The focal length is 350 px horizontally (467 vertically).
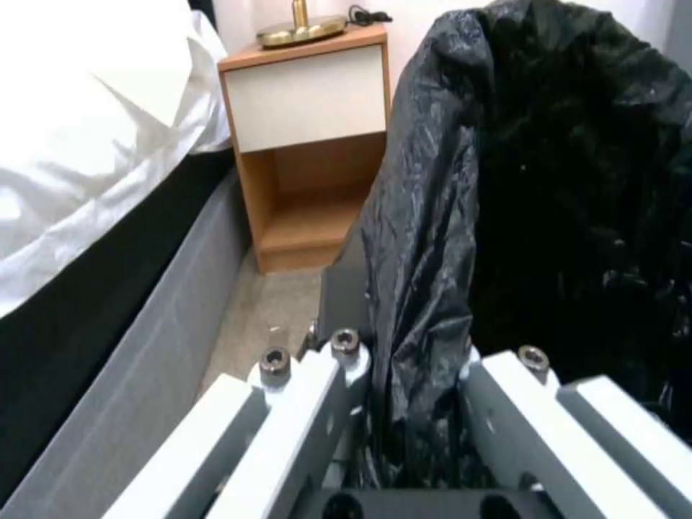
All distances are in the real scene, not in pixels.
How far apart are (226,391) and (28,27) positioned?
575 millimetres

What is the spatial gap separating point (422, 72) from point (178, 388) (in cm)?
69.4

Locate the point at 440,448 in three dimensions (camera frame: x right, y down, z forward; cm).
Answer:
(2.5, 3.7, 8.9)

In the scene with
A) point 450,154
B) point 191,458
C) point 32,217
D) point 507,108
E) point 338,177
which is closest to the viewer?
point 191,458

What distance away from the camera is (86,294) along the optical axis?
517mm

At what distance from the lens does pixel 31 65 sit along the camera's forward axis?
415 millimetres

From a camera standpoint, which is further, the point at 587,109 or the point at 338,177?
the point at 338,177

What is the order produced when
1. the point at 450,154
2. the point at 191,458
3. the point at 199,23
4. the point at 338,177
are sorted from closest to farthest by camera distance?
the point at 191,458
the point at 450,154
the point at 199,23
the point at 338,177

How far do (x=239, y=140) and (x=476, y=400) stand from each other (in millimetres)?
876

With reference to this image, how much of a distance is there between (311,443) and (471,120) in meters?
0.09

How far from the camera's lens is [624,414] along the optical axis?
7.0 centimetres

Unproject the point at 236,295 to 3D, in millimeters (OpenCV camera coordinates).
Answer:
(-303, 81, 977)

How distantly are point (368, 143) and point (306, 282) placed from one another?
427mm

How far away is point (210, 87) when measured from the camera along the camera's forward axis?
70.5 cm

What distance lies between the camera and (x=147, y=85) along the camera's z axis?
0.53m

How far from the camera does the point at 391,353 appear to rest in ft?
0.31

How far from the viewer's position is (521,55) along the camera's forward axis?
0.13 meters

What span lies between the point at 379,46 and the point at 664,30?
897mm

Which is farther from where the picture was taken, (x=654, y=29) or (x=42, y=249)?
(x=654, y=29)

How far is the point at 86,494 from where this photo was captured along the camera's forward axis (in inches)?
17.96

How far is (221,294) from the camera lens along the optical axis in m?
0.90

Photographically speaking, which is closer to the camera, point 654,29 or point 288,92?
point 288,92

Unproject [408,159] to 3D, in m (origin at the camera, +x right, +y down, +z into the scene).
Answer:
(0.020, -0.023, 0.110)
